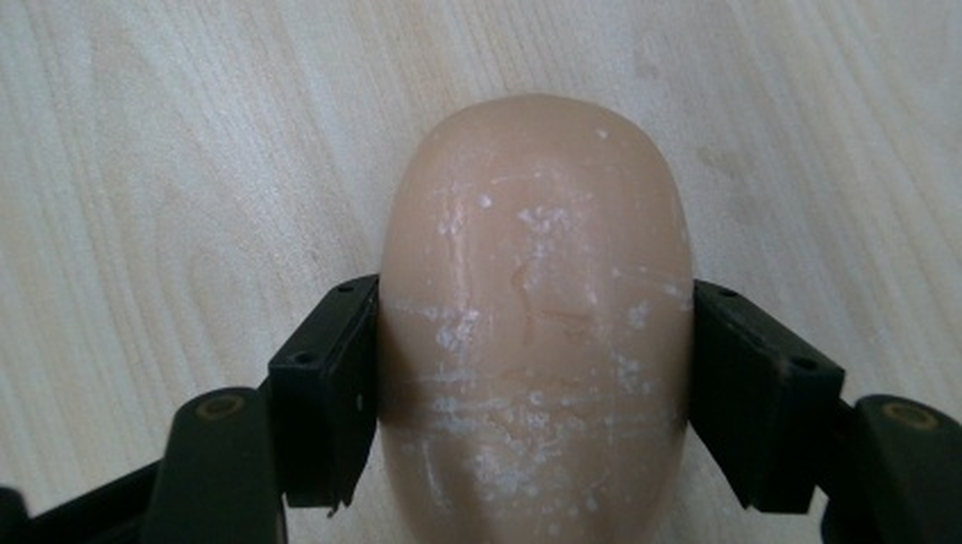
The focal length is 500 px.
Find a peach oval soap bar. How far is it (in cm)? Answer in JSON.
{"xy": [536, 318], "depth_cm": 7.2}
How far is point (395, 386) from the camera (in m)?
0.080
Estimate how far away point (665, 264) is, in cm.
7.8
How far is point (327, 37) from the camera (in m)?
0.107
